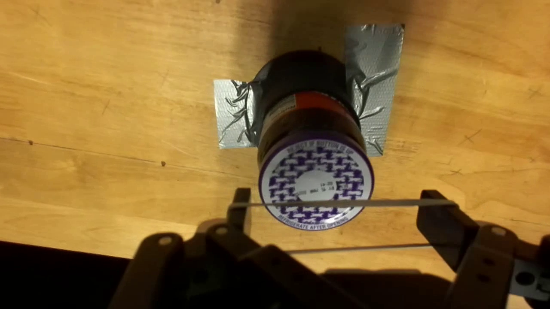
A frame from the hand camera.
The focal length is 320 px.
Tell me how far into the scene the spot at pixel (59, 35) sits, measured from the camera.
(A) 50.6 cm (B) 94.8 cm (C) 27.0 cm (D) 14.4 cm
C
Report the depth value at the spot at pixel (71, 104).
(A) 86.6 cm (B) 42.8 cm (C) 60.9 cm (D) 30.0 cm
D
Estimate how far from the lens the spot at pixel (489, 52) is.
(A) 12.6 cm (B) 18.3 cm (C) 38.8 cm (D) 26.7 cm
D
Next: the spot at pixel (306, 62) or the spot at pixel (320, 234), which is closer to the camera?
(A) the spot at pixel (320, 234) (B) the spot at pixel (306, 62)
B
